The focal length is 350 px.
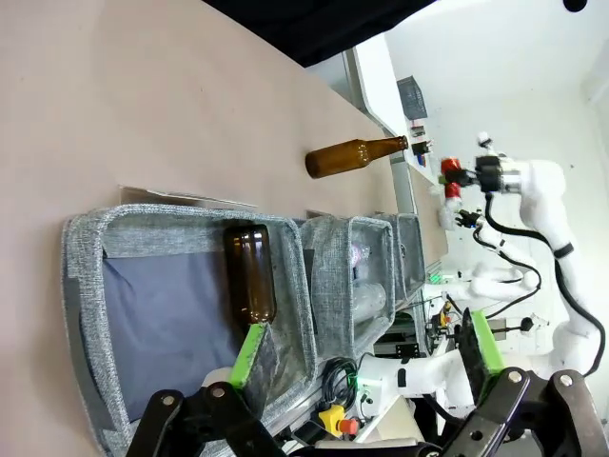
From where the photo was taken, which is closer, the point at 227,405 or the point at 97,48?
the point at 227,405

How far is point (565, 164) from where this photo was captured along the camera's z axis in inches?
106.68

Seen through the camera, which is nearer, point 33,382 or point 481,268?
point 33,382

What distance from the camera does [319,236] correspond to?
0.52 m

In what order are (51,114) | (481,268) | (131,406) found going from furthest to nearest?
(481,268) > (131,406) > (51,114)

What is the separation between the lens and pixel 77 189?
0.27 meters

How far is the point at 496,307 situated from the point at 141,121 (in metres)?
2.38

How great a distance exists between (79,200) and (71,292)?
0.295 feet

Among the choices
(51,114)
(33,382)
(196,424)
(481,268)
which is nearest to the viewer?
(196,424)

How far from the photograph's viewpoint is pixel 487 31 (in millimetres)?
2147

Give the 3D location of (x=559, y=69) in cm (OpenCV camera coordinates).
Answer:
(243.3, -157.3, 237.3)

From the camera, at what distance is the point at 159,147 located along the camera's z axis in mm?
360

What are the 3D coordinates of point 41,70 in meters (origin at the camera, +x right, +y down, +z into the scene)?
(-0.251, -0.155, 0.232)

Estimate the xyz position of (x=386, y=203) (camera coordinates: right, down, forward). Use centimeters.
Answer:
(26.2, -9.7, 107.6)

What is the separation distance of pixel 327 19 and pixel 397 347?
187.1cm

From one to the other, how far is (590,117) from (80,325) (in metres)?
4.05

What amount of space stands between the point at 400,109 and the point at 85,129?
1541 millimetres

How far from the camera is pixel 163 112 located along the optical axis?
369 mm

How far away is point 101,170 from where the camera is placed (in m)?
0.29

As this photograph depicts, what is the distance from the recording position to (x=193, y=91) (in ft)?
1.36

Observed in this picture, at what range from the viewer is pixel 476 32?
2189mm

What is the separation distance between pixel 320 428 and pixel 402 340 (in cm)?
153.6

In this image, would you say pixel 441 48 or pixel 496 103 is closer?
pixel 441 48
